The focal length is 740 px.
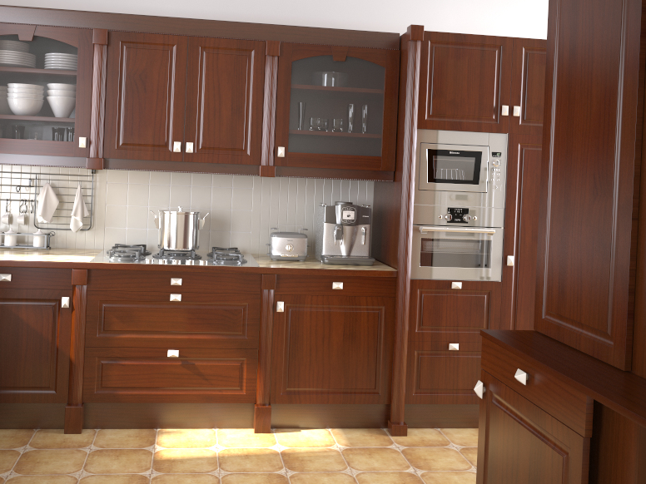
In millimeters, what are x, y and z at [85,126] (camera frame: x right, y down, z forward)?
(-1167, -564, 3534)

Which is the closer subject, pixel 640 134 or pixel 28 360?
pixel 640 134

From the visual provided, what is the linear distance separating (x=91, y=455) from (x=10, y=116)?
5.35 ft

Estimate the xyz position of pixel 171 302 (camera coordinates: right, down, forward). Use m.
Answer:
(-0.73, 0.29, 3.58)

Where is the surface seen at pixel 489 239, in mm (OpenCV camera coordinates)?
(856, -14, 3836)

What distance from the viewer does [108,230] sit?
4047 mm

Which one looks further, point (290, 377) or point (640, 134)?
point (290, 377)

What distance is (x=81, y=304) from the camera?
11.4 feet

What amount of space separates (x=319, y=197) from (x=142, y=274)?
1.18m

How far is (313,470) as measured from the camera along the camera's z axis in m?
3.25

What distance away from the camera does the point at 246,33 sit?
12.0 feet

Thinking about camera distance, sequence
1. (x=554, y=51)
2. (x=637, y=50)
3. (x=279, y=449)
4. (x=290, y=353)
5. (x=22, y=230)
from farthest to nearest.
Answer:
(x=22, y=230) → (x=290, y=353) → (x=279, y=449) → (x=554, y=51) → (x=637, y=50)

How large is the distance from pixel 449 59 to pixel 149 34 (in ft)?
4.96

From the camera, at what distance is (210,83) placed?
3.62 meters

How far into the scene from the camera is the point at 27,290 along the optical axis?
3447mm

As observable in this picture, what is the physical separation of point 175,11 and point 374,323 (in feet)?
6.65

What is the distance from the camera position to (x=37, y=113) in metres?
3.49

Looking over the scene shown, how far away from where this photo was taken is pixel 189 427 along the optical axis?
12.0ft

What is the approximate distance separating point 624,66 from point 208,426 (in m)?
2.60

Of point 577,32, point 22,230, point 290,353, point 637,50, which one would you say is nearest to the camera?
point 637,50

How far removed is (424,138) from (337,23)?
96 centimetres

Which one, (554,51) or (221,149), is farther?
(221,149)

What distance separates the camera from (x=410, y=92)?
3.61 meters
